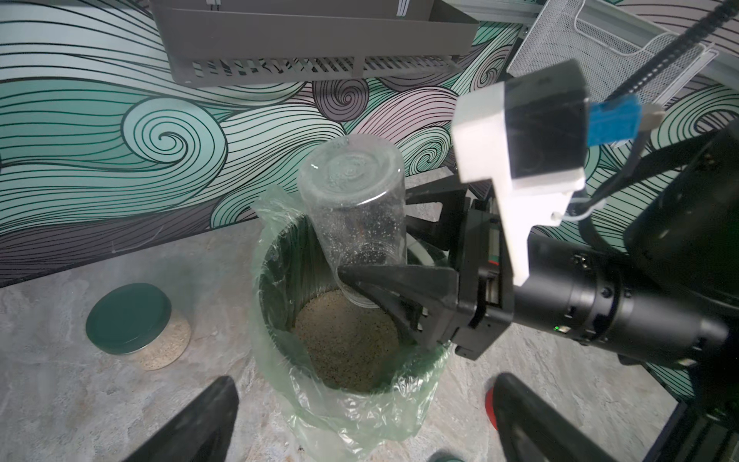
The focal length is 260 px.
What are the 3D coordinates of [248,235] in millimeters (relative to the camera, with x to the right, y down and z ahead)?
(-248, -2, 554)

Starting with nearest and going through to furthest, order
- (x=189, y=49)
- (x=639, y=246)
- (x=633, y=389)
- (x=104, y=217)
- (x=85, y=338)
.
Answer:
1. (x=639, y=246)
2. (x=189, y=49)
3. (x=85, y=338)
4. (x=104, y=217)
5. (x=633, y=389)

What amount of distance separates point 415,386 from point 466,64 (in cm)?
66.0

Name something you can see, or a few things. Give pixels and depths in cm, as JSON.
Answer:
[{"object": "inverted jar", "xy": [351, 208], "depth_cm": 14.2}, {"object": "sealed jar", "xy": [135, 324], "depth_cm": 32.2}, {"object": "black bin", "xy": [275, 280], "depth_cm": 26.7}, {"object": "oatmeal", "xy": [346, 339], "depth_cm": 41.7}]

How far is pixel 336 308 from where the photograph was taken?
17.38 inches

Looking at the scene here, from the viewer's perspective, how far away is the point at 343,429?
0.658 ft

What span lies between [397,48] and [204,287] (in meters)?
0.478

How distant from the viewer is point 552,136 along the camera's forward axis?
0.312 feet

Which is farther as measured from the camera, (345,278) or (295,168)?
(295,168)

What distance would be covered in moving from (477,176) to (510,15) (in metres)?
0.634

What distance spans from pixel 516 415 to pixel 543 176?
82mm

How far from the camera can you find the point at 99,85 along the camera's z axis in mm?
344

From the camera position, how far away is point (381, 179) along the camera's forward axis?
147 mm

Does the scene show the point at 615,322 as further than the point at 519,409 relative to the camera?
Yes

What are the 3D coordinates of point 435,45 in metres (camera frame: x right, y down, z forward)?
(0.097, -0.243, 0.354)

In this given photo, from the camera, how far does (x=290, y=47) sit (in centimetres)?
27.1

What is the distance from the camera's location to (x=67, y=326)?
405mm

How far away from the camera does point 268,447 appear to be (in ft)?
1.181
